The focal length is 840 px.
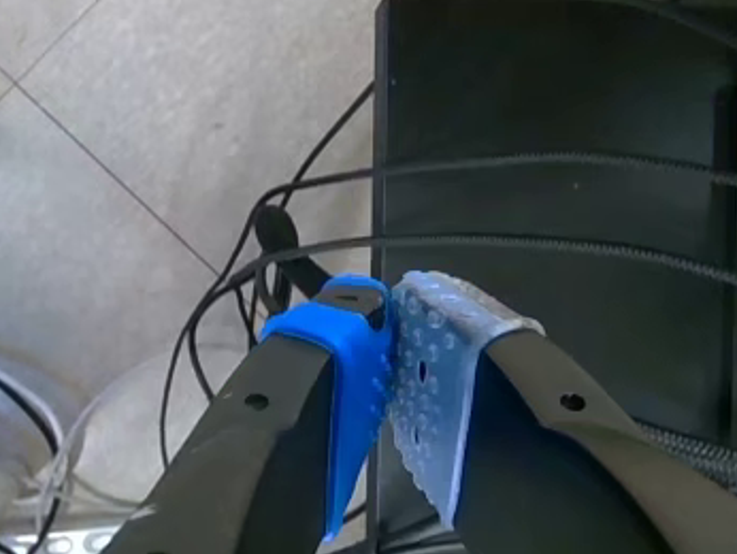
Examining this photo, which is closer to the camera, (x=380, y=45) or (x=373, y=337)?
(x=373, y=337)

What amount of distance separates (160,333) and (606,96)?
573mm

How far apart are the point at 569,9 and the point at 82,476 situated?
2.209 feet

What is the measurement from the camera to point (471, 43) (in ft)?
1.203

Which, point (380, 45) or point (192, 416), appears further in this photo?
point (192, 416)

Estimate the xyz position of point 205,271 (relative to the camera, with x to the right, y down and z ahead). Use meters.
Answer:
(-0.165, -0.006, 0.839)

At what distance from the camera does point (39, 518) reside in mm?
798

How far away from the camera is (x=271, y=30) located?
841 mm

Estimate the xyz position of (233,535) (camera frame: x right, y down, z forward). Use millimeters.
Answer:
(-11, 21, 68)

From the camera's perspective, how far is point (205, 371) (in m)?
0.827

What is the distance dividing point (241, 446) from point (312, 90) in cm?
79.6

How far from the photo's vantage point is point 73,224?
2.688 feet

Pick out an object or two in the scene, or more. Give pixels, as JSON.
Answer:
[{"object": "black stand", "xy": [595, 175]}]

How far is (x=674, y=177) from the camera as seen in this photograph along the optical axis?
1.252 ft

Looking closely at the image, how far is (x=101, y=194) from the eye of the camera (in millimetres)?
822

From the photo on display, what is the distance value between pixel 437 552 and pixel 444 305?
0.263 m

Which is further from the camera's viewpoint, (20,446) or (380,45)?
(20,446)

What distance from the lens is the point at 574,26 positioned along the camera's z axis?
0.373 meters
